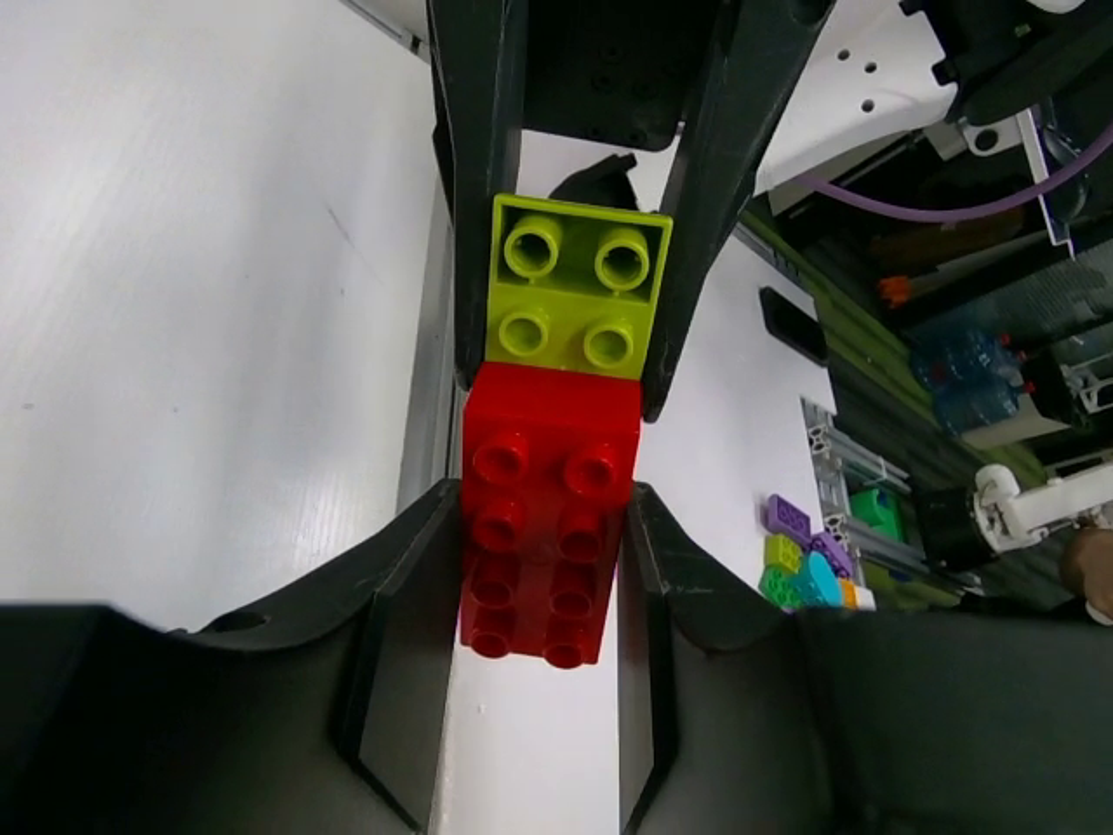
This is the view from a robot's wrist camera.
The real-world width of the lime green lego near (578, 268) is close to 0.031 m.
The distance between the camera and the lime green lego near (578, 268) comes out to 0.128 m.
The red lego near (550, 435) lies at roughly 0.122 m from the camera.
